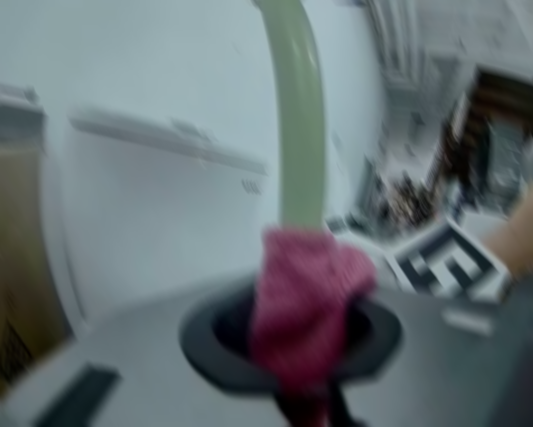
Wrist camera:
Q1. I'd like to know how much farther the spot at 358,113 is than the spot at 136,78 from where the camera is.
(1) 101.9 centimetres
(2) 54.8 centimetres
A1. (1)

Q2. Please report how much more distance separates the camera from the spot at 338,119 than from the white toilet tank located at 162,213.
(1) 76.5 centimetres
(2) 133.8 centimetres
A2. (1)

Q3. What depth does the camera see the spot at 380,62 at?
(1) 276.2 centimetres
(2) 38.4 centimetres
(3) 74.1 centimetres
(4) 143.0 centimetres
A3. (4)

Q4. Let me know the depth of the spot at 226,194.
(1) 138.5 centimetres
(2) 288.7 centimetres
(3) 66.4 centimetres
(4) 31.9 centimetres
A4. (4)

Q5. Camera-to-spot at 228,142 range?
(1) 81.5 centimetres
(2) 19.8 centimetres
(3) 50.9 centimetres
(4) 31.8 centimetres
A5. (3)

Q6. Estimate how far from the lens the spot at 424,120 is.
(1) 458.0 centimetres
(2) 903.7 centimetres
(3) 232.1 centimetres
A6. (3)

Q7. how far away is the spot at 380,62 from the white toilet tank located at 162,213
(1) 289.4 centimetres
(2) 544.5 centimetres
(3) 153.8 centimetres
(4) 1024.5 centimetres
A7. (1)

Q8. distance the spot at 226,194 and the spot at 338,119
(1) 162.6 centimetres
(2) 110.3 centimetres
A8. (2)

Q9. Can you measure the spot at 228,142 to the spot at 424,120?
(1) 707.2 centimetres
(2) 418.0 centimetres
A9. (2)

